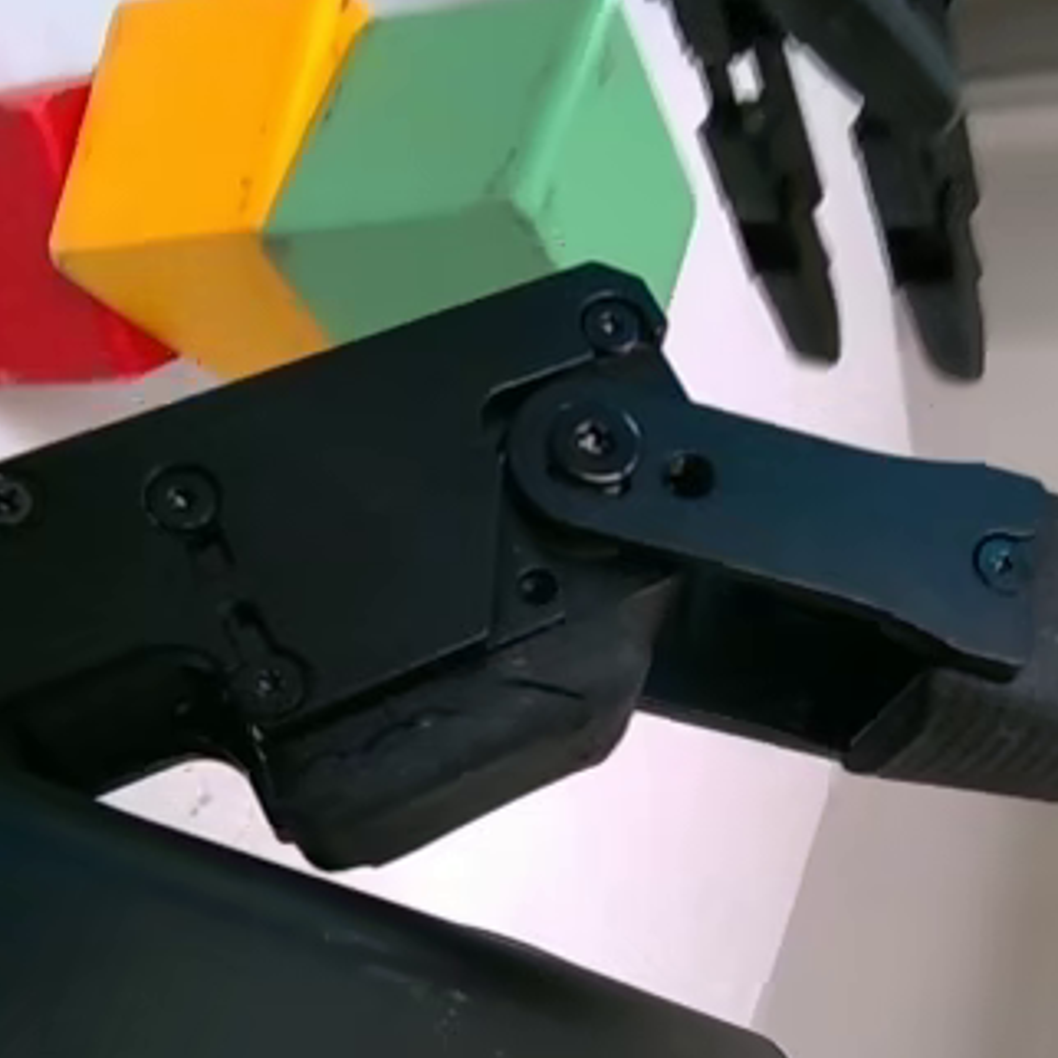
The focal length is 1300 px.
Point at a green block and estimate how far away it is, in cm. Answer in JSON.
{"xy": [491, 146], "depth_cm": 19.3}
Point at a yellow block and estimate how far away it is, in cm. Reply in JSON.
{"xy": [215, 77], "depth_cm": 20.9}
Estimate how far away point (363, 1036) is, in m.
0.066
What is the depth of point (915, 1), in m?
0.306
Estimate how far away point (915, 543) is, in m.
0.090
